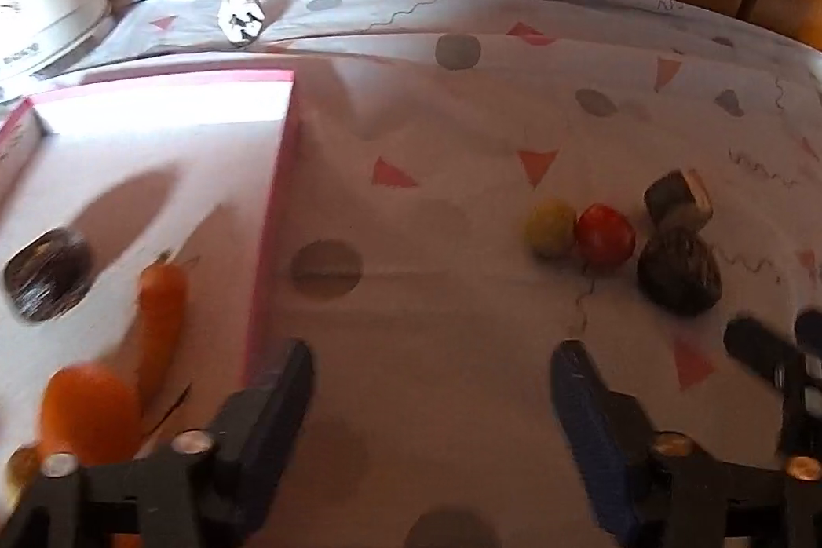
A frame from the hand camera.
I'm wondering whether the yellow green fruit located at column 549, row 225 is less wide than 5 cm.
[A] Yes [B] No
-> [A]
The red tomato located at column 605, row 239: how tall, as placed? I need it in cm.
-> 2 cm.
